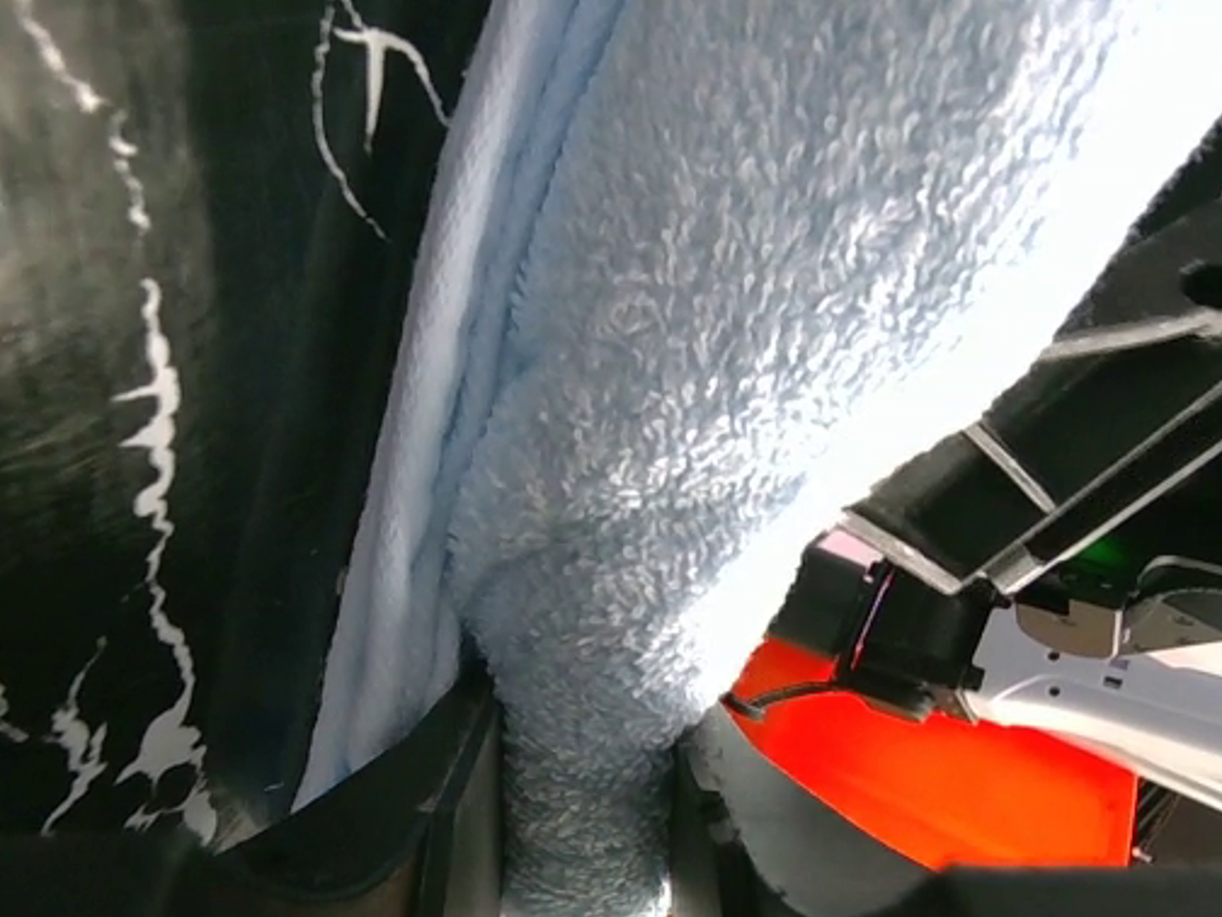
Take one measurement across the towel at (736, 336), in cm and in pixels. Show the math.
Physical size ≈ 6.0 cm
Edge pixels: (451, 135), (906, 457)
Apparent size = √((906 - 451)² + (457 - 135)²) = 557 px
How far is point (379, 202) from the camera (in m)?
0.09
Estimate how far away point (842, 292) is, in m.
0.09
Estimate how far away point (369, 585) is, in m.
0.12
